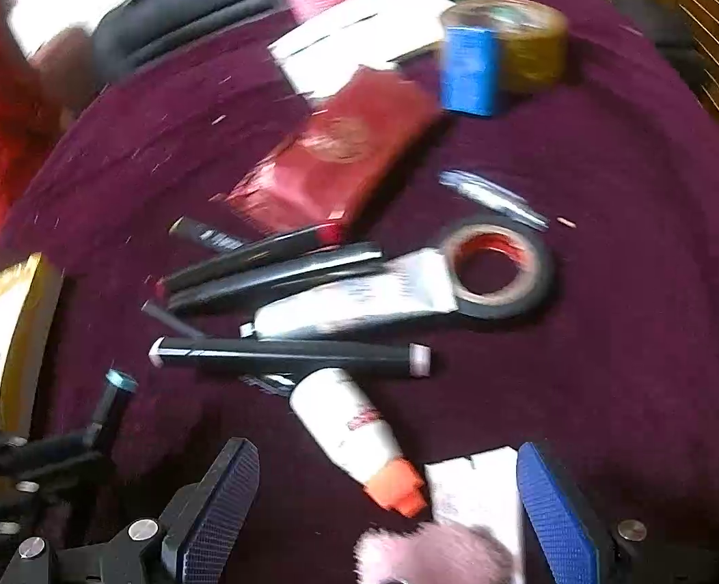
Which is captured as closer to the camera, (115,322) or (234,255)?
(234,255)

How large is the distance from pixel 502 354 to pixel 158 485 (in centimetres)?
19.2

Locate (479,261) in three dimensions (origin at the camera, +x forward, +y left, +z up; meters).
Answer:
(0.209, -0.061, 0.016)

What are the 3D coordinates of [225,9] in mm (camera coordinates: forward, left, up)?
(1147, 466, 980)

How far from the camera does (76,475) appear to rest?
149mm

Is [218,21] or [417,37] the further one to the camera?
[218,21]

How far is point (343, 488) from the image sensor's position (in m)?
0.168

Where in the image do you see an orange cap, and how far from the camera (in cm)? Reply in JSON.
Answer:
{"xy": [394, 488], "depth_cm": 14.9}

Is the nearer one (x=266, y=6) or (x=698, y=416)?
(x=698, y=416)

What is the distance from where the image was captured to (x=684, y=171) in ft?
0.653

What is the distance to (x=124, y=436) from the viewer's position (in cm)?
21.6

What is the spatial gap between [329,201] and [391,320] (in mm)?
86

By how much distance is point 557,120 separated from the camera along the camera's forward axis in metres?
0.253

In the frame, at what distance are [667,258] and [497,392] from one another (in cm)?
12.1

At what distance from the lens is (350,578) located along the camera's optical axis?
145mm

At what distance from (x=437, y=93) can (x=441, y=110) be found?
4.1cm

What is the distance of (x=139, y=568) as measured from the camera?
58mm

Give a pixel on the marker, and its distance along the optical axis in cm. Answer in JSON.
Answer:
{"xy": [114, 399], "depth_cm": 16.8}

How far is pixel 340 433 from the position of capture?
160 mm
